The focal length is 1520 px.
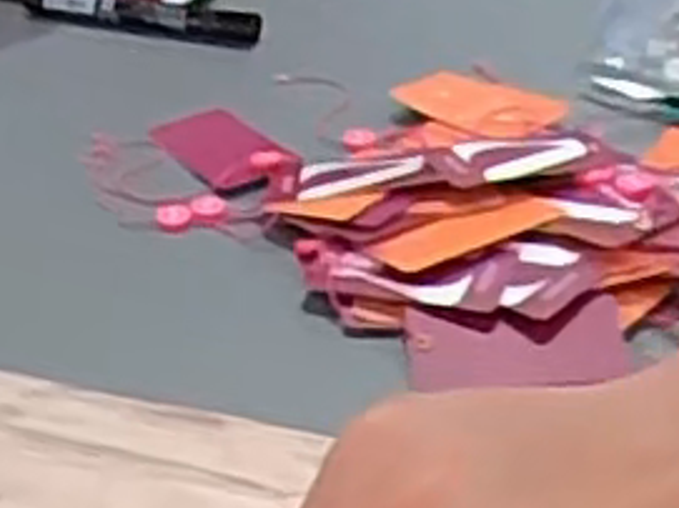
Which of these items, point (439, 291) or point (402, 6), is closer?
point (439, 291)

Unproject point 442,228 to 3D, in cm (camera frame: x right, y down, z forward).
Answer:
(4.1, -1.0, 62.3)

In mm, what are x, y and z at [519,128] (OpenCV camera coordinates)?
(81, -57, 699)

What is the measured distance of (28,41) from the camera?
804 millimetres

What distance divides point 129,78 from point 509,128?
0.711 ft

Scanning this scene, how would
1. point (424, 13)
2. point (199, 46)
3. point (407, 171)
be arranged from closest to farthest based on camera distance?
point (407, 171)
point (199, 46)
point (424, 13)

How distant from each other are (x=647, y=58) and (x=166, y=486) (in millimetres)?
380

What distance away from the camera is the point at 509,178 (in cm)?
64.5

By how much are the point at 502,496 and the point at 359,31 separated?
0.678m

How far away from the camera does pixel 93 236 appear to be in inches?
32.56

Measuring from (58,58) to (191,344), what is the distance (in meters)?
0.168

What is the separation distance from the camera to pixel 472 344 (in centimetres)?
57.8

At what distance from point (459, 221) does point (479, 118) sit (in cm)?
10.3

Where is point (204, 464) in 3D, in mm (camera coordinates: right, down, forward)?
(-46, 72, 519)

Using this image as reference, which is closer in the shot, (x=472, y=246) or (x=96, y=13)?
(x=472, y=246)

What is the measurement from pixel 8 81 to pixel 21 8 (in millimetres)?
71

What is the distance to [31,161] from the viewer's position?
801 mm

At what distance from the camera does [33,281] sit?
2.786 feet

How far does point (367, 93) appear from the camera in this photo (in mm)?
957

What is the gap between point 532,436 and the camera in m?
0.273

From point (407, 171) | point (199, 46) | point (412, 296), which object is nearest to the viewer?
point (412, 296)

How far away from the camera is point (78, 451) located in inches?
20.56
